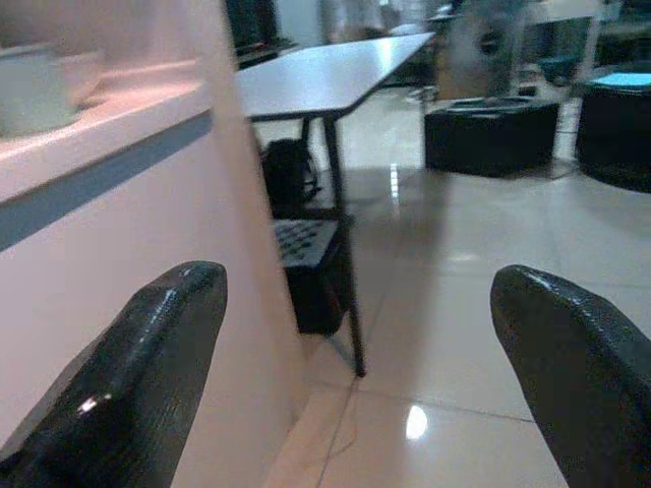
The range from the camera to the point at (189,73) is 60.3 cm.
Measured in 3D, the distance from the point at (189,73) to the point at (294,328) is 56.0 cm.
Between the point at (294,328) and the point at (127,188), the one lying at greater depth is the point at (294,328).
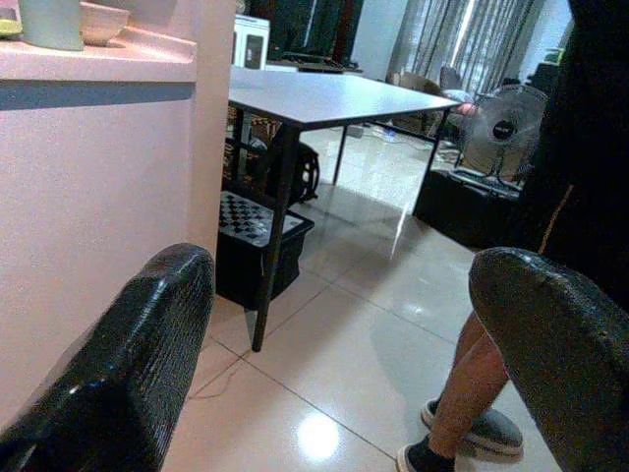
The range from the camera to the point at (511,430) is 98.8 cm.
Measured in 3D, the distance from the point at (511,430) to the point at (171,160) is 101.7 cm.
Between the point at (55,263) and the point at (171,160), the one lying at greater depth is the point at (171,160).
